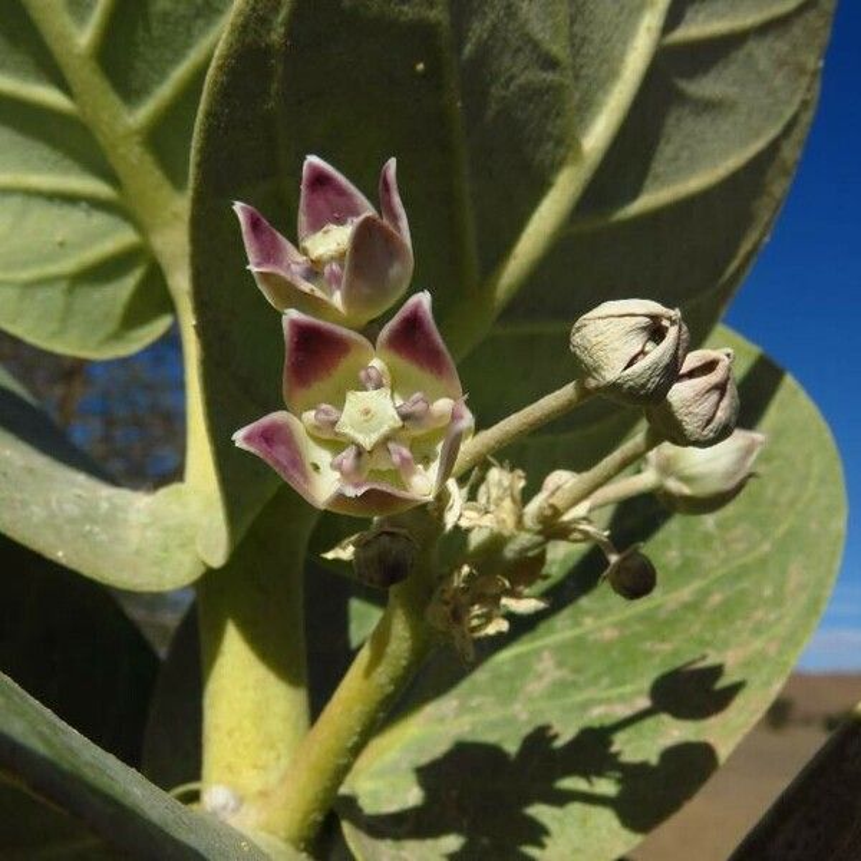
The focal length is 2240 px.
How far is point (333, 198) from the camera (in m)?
0.243
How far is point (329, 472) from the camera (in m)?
0.243
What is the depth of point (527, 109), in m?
0.267
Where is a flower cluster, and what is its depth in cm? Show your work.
Position in the image: (424, 419)
Endpoints: (251, 269), (712, 510)
Apparent span = sqrt((712 - 251)^2 + (510 - 269)^2) = 520 px
True span: about 5.6 cm
Depth = focal length * true span / apparent span = 2240 * 5.6 / 520 = 24.1 cm
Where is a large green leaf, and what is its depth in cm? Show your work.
Position in the image: (617, 670)
Endpoints: (359, 855), (837, 468)
Apparent span = sqrt((837 - 359)^2 + (855 - 468)^2) = 615 px
True span: about 8.5 cm
Depth = focal length * true span / apparent span = 2240 * 8.5 / 615 = 31.0 cm
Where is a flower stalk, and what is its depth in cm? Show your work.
Position in the image: (350, 715)
Endpoints: (276, 835), (434, 543)
Apparent span = sqrt((434 - 276)^2 + (835 - 543)^2) = 332 px
True span: about 3.7 cm
Depth = focal length * true span / apparent span = 2240 * 3.7 / 332 = 25.0 cm
